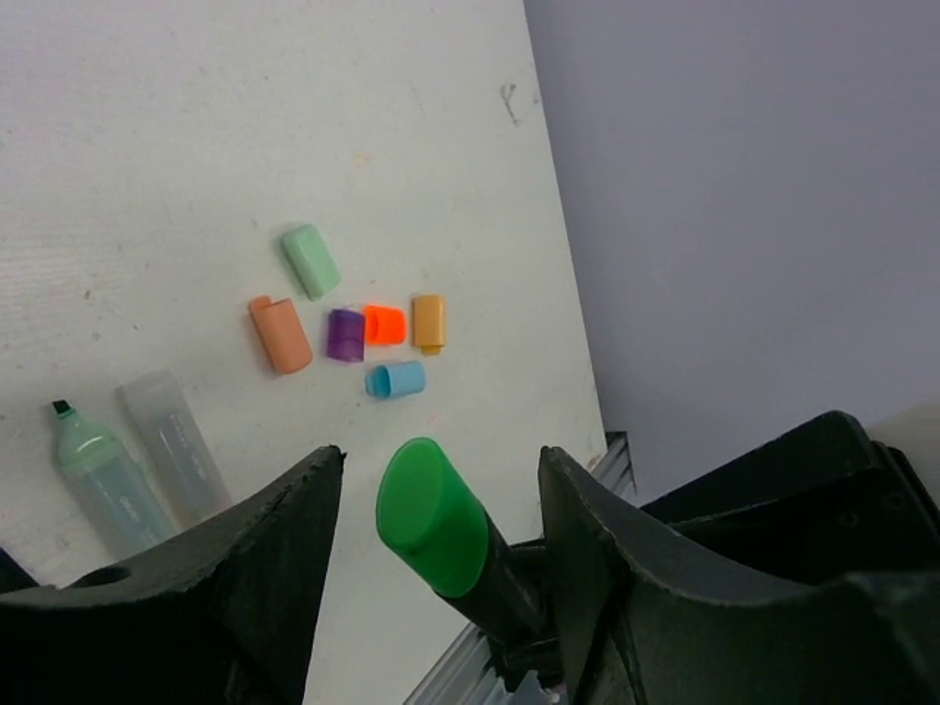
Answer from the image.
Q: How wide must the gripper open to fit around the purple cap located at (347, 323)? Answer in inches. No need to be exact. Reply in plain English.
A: The purple cap located at (347, 323) is approximately 1 in in width.
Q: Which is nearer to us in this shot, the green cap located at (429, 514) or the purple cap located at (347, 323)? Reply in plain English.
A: Checking the green cap located at (429, 514) against the purple cap located at (347, 323), the one with less depth is the green cap.
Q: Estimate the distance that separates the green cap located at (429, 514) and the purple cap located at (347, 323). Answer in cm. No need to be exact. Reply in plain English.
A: The real-world distance between the green cap located at (429, 514) and the purple cap located at (347, 323) is approximately 27 cm.
